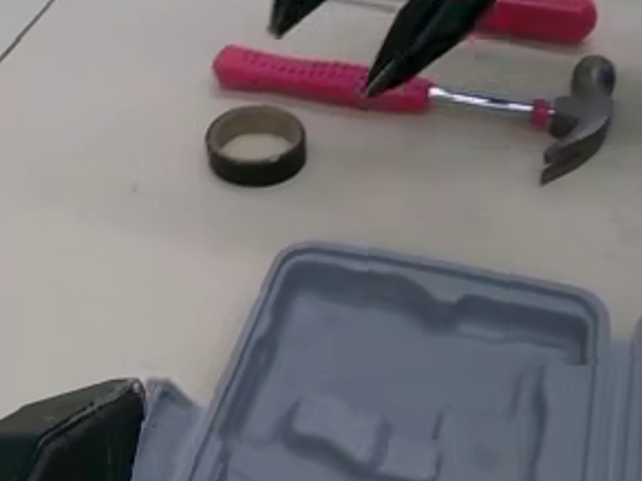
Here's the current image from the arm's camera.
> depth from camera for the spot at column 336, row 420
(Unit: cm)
26.8
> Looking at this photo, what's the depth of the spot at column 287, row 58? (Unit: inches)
16.3
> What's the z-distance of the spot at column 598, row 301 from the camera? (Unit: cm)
28.9
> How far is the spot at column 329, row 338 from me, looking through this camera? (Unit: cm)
30.0
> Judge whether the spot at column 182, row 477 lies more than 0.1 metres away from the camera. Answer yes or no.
yes
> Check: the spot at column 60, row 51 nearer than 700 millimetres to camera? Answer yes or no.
yes
